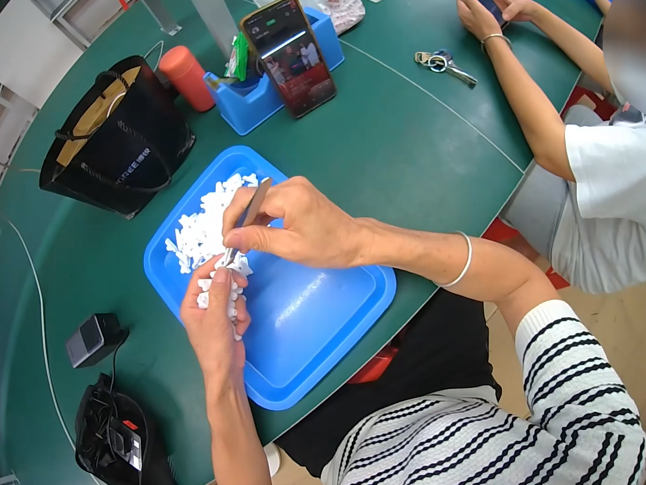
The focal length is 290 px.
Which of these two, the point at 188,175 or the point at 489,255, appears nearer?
the point at 489,255

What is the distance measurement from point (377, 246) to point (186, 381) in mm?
330

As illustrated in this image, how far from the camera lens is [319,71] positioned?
1.113 feet

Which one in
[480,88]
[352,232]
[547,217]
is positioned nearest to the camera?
[352,232]

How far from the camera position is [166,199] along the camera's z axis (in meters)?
0.406

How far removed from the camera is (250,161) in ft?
1.184

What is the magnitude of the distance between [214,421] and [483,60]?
2.141 ft

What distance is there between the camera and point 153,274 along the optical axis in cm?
34.8

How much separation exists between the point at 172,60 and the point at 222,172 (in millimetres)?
179

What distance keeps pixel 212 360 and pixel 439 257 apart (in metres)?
0.244

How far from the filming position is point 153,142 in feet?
1.072

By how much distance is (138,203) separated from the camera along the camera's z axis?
1.270 ft

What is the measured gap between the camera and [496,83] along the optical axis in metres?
0.352

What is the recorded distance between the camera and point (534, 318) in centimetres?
23.0

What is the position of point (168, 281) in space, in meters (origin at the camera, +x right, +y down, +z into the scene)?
(-0.209, 0.053, 0.349)

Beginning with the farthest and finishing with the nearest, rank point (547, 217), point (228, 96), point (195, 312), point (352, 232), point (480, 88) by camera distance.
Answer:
point (547, 217)
point (480, 88)
point (228, 96)
point (195, 312)
point (352, 232)

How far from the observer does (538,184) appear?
0.458m

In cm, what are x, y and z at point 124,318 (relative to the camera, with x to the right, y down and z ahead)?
(-32.2, 12.4, 37.6)

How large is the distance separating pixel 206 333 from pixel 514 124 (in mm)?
489

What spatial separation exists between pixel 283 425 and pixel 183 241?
0.277 m

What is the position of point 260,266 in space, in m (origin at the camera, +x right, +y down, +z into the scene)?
(-0.078, 0.029, 0.353)

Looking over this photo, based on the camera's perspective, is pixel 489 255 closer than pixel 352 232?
No

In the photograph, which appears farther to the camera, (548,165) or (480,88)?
(480,88)
